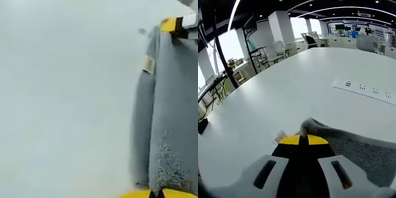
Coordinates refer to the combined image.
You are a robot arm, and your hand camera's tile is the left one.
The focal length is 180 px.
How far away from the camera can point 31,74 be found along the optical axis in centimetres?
16.6

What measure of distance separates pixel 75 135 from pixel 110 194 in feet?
0.164

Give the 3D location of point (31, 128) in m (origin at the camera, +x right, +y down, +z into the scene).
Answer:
(-0.052, 0.020, 0.130)

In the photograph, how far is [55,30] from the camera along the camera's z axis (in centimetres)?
22.7

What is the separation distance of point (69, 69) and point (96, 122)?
0.219ft

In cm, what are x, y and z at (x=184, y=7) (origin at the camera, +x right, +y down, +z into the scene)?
(41.4, -49.9, 81.4)

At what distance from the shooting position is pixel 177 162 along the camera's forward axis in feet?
0.397

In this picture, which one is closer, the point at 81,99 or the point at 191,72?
the point at 81,99

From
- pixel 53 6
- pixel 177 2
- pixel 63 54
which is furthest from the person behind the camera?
pixel 177 2

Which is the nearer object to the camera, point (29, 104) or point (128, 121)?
point (29, 104)

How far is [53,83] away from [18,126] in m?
0.054

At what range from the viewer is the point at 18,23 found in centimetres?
21.3

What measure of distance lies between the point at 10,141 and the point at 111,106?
0.095 metres

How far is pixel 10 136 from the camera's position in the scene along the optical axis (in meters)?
0.120

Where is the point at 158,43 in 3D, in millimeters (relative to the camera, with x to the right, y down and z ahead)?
(91, -91, 274)

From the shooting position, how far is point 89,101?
0.545 feet

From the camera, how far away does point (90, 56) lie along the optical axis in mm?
212

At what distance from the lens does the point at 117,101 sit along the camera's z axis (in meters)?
0.177

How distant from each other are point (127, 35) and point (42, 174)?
24.6 cm

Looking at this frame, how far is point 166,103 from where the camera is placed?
6.73 inches

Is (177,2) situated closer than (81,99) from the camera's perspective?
No

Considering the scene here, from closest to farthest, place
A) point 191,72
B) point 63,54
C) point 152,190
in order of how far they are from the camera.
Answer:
point 152,190, point 63,54, point 191,72

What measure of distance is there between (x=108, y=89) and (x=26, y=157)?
4.06 inches
